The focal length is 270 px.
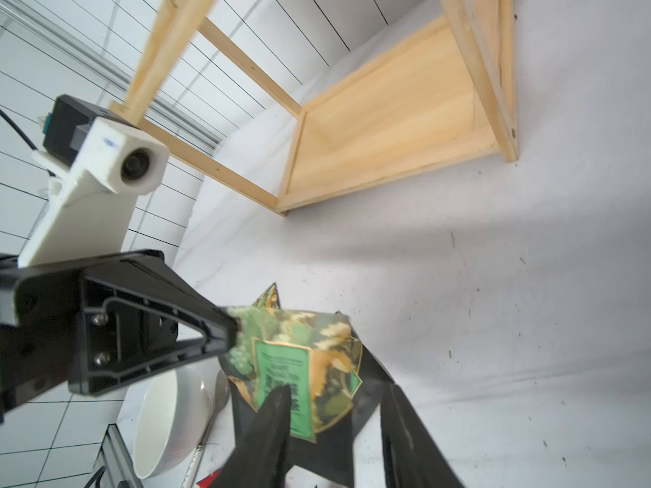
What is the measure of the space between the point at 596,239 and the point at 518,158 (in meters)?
0.079

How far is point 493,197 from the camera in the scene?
0.215 m

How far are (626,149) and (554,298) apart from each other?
0.325ft

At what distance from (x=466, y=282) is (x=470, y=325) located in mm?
31

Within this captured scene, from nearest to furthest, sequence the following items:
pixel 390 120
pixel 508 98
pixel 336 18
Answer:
pixel 508 98, pixel 390 120, pixel 336 18

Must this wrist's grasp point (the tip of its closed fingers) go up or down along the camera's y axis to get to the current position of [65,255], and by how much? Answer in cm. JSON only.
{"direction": "up", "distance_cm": 4.6}

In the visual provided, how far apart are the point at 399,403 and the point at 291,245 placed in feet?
1.056

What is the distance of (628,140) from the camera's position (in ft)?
0.546

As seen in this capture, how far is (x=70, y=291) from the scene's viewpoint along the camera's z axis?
5.21 inches

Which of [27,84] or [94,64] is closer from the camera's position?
[27,84]

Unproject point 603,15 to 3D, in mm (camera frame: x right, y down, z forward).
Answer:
(207, -158, 194)

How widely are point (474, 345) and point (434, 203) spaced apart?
120 millimetres

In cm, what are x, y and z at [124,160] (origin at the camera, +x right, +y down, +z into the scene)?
(-9.7, -3.8, 13.5)

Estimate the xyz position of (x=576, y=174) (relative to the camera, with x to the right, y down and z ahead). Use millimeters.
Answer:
(173, -44, 180)

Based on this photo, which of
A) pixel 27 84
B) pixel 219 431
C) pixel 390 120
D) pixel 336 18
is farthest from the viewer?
pixel 27 84

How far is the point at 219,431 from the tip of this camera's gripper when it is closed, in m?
0.348

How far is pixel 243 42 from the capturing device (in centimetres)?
52.8

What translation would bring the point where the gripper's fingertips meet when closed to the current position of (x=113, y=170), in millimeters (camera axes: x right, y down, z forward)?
(-102, -83, 35)

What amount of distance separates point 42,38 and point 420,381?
94.0cm

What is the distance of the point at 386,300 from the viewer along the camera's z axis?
0.253 meters

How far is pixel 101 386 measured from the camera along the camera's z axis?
143 mm

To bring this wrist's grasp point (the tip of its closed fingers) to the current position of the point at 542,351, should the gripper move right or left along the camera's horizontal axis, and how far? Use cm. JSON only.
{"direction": "right", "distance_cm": 13.1}

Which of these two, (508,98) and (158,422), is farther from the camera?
(158,422)

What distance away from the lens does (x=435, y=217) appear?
246 mm

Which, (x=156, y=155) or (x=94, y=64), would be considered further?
(x=94, y=64)

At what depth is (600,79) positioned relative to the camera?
0.605 ft

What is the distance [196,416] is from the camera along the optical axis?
1.152ft
